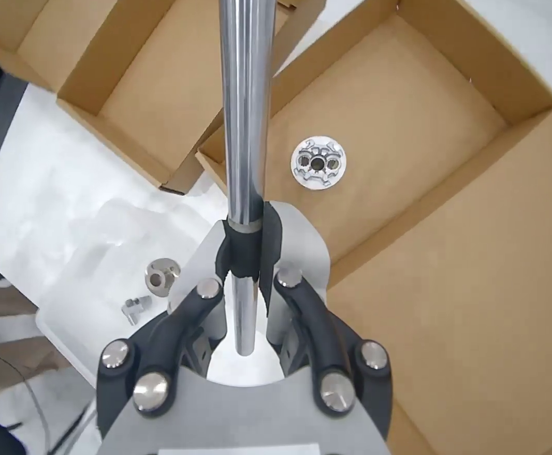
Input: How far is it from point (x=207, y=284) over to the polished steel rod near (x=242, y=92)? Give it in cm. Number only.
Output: 6.7
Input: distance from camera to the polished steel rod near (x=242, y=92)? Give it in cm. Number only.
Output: 8.1
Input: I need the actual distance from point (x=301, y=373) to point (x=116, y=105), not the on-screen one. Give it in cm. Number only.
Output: 43.8
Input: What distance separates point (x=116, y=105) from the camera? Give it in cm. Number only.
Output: 34.9
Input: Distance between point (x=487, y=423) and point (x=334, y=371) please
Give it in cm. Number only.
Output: 30.0
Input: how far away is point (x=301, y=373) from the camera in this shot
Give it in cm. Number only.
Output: 6.7
